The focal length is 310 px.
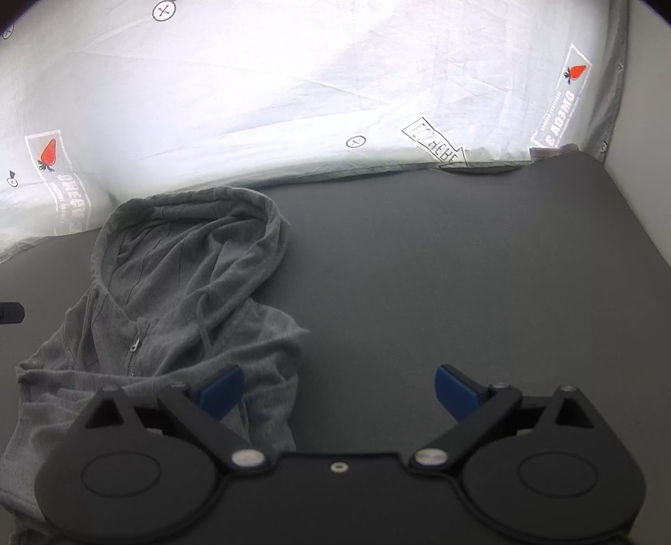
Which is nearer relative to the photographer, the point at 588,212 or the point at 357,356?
the point at 357,356

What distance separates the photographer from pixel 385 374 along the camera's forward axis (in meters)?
0.231

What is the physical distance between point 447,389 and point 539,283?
24.9cm

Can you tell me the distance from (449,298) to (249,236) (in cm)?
22.1

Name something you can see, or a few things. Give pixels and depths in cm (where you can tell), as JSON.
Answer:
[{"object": "grey zip hoodie", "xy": [180, 294]}, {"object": "white sheet", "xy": [294, 84], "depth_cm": 31.5}, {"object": "dark table", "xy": [461, 273], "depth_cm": 30.3}]

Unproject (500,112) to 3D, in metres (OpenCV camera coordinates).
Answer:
(0.250, -0.279, 0.386)

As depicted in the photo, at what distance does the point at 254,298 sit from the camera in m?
0.286

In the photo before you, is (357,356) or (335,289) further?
(335,289)

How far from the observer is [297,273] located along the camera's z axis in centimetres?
30.6

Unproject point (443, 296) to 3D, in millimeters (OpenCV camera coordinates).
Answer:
(95, 6, 283)

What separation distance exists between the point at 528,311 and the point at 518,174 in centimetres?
32.0

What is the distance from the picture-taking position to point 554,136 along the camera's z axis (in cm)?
44.1

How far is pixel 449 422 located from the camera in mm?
202

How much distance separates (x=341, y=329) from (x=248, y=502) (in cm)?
21.8

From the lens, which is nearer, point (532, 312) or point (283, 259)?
point (532, 312)

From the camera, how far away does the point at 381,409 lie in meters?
0.212

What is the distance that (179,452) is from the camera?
0.172ft

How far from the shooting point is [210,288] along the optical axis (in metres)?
0.241
